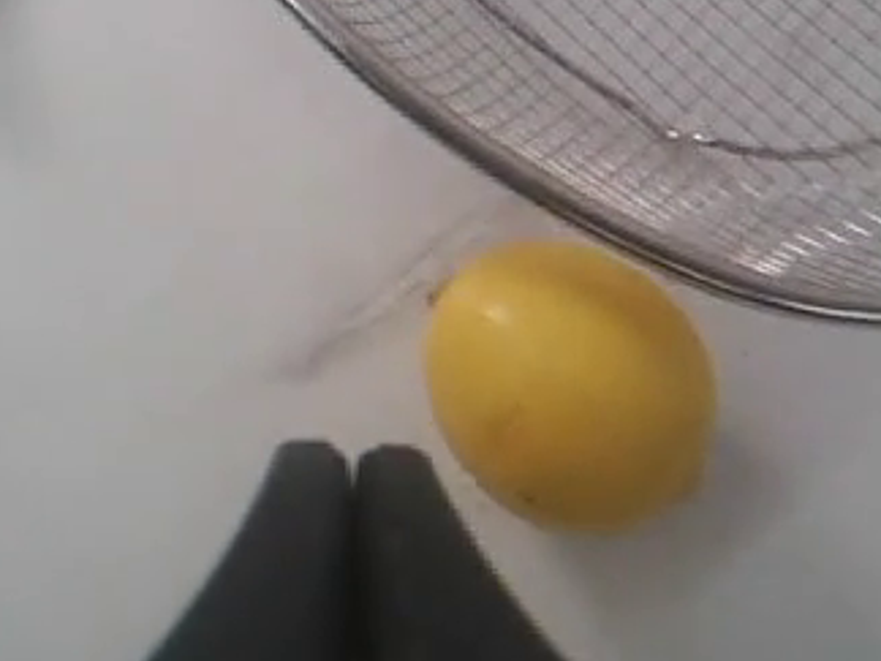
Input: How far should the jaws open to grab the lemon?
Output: It measures about 6.0 cm.
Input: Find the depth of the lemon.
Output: Depth: 27.1 cm.
